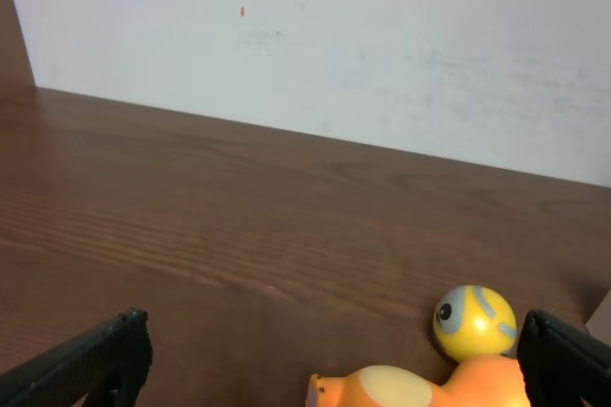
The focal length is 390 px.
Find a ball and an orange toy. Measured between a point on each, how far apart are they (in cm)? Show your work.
Ball: at (473, 318), depth ≈ 26.4 cm
Orange toy: at (486, 384), depth ≈ 21.3 cm
Offset in the image plane ≈ 2.4 cm
Depth offset = 26.4 - 21.3 = 5.1 cm
Straight-line distance = √(offset in the image plane² + depth offset²) = √(2.4² + 5.1²) = 5.6 cm
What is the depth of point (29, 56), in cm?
62.7
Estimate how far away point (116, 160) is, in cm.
48.3
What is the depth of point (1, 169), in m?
0.44
